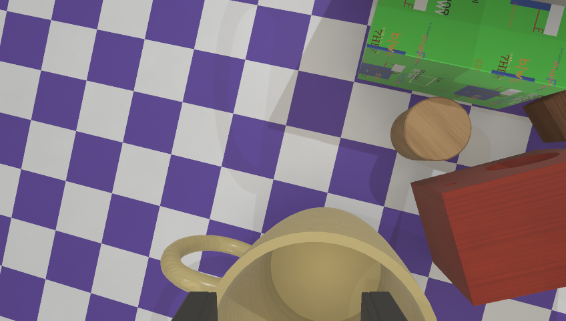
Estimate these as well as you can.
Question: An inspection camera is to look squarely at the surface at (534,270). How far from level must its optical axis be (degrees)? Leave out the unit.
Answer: 90

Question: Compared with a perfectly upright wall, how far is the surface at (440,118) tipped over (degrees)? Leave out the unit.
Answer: 90

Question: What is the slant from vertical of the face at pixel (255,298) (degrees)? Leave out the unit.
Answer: 4

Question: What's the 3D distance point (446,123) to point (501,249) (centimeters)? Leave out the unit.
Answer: 6.9

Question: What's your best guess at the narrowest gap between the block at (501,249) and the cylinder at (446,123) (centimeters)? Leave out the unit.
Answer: 1.3

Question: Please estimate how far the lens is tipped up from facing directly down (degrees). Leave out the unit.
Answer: 8

